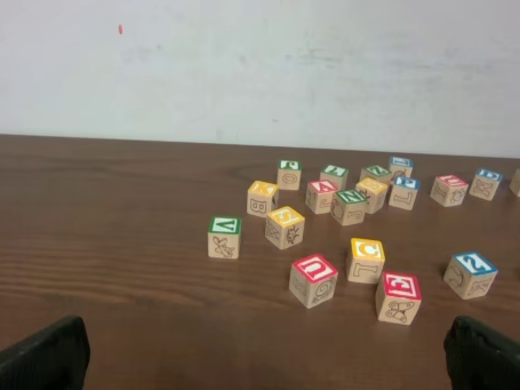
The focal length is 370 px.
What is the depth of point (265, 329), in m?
0.302
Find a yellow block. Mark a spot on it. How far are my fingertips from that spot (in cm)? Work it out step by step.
Where the fingertips would meet: at (260, 338), depth: about 9.5 cm
Yellow block: at (367, 249), depth: about 34.9 cm
Forward = object depth - fingertip depth = 34.9 - 9.5 = 25.4 cm
Right of the fingertips: about 9.8 cm
Down from the fingertips: about 0.7 cm
Total distance = sqrt(forward^2 + right^2 + down^2) = sqrt(25.4^2 + 9.8^2 + 0.7^2) = 27.2 cm
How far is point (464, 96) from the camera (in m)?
0.586
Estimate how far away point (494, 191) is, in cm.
49.9
